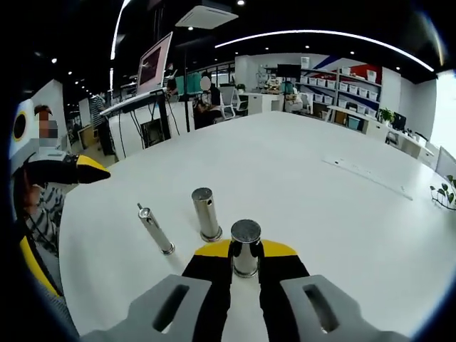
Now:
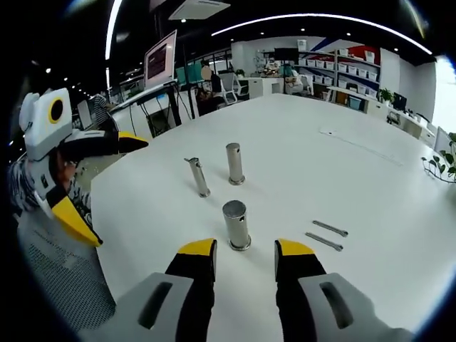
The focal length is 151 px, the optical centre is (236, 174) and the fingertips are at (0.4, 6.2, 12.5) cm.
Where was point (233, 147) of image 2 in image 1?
[204, 197]
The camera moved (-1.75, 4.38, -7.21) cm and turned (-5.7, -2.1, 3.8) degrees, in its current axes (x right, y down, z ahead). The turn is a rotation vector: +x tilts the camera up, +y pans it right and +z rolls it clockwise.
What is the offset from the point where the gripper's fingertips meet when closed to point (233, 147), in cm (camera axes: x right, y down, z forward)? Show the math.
In image 1: (204, 197)
Lens distortion: small
Without the rotation = (204, 197) rotated by (5.7, 2.1, -3.8) degrees = (211, 184)
Disparity in y = 184 - 147 = 37 px
Pixels from centre = 184 - 174 = 10 px
Depth = (focal length * move down - pixels from centre * move ahead) / disparity = (151 * 4.38 - 10 * (-7.21)) / 37 = (661.38 - (-72.1)) / 37 = 733.48 / 37 = 19.8 cm
Right of the camera = (x - centre x) * depth / focal length = (233 - 236) * 19.8 / 151 = -0.4 cm
Down from the camera = (y - centre y) * depth / focal length = (147 - 174) * 19.8 / 151 = -3.5 cm
From the fingertips = (right, down, depth) - fingertips = (-0.4, -3.5, 19.8) - (0.4, 6.2, 12.5) = (-0.8, -9.7, 7.3) cm
If I closed now, would that point be between the fingertips? no
